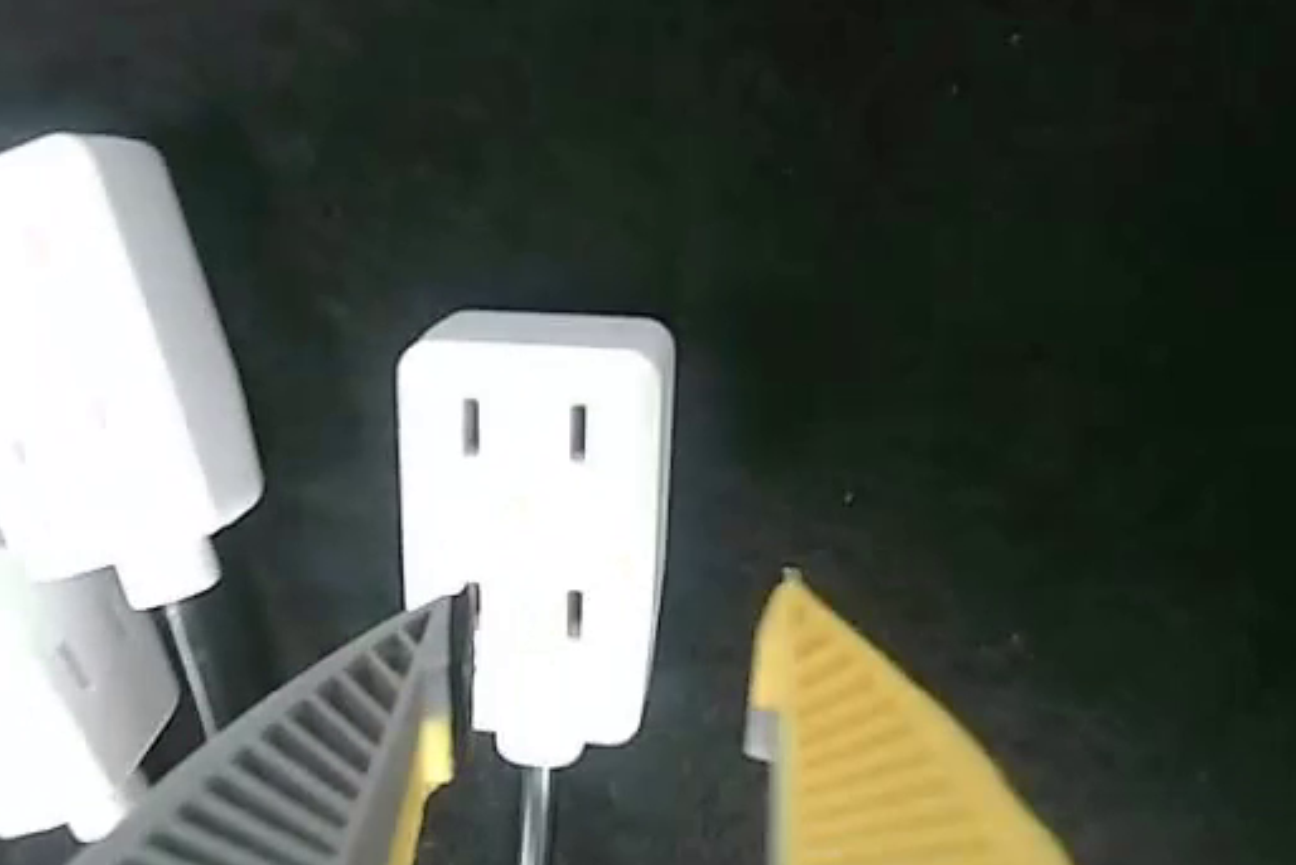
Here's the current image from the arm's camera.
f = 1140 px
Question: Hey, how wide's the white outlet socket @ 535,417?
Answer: 3 centimetres.

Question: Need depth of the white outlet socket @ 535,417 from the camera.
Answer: 12 centimetres.

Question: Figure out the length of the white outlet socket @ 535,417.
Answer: 5 centimetres.

